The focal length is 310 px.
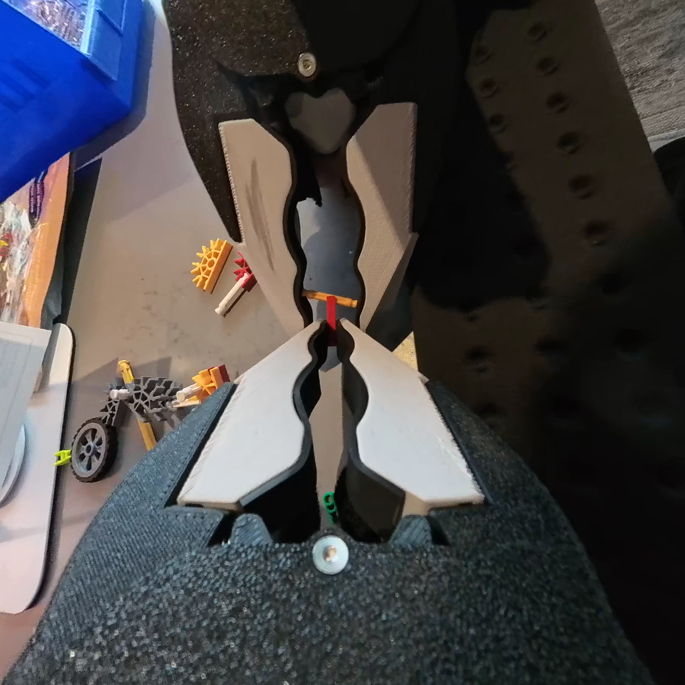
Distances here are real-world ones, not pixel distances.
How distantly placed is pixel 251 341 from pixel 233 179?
101 millimetres

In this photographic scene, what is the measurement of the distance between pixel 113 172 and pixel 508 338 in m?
0.391

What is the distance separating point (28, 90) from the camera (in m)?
0.293

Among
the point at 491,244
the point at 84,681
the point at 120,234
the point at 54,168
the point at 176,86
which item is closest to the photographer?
the point at 84,681

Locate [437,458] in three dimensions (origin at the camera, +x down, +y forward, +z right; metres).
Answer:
(0.027, 0.071, 0.022)

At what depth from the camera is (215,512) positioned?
6.0 centimetres

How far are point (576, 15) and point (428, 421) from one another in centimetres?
19.7

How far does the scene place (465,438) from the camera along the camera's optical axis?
0.250 feet

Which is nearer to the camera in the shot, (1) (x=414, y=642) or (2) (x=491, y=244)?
(1) (x=414, y=642)

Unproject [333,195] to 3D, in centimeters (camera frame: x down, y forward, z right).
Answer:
(-9.2, 20.1, -0.6)

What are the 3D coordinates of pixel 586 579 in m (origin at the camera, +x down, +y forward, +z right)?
(0.039, 0.051, 0.040)

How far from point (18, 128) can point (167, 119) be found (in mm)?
172

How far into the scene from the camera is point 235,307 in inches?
8.30

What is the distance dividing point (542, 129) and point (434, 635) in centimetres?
17.9

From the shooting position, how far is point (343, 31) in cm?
9.7

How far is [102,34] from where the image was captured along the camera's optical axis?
0.967ft

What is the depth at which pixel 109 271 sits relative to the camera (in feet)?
0.917

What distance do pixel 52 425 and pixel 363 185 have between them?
0.309m

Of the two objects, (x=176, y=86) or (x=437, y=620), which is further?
(x=176, y=86)

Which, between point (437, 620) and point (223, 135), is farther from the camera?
point (223, 135)

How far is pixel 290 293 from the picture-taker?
0.452 ft

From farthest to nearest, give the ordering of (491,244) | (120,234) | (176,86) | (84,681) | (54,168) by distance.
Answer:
(54,168)
(120,234)
(491,244)
(176,86)
(84,681)

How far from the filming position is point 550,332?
11.8 centimetres
